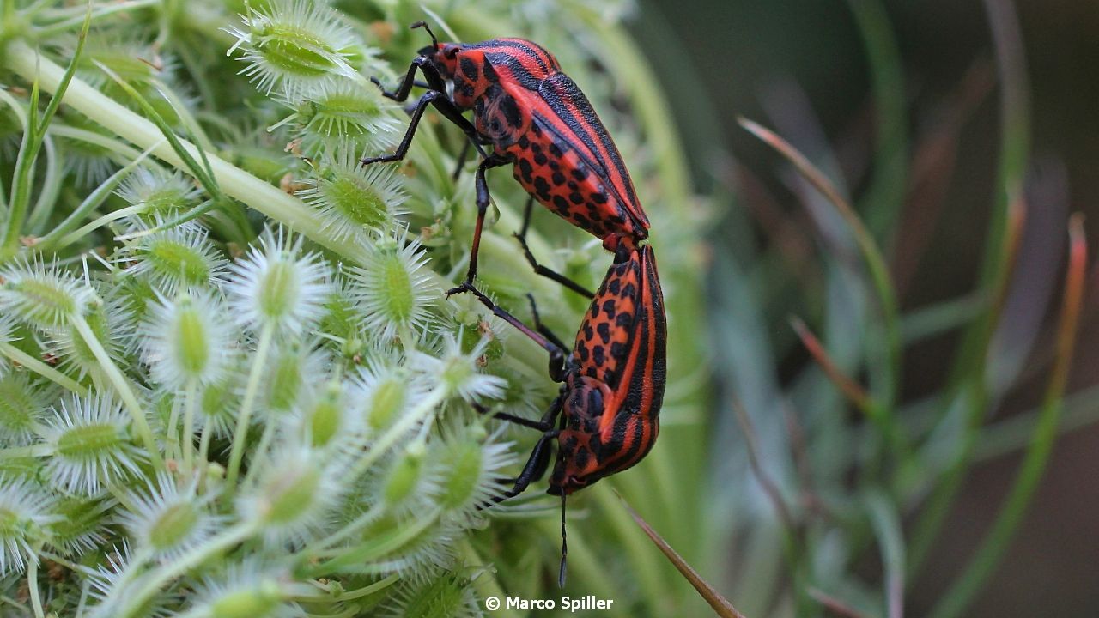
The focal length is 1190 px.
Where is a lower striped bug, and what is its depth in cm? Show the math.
Position in the image: (599, 384)
Edges: (560, 582), (646, 245)
Size in pixels = sqrt((646 - 560)**2 + (582 - 245)**2) = 348 px
True size ~ 1.3 cm
Depth = focal length * true size / size in pixels = 1190 * 1.3 / 348 = 4.4 cm
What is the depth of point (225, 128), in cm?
4.4
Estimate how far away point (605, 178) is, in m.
0.044
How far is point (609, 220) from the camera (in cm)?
4.4
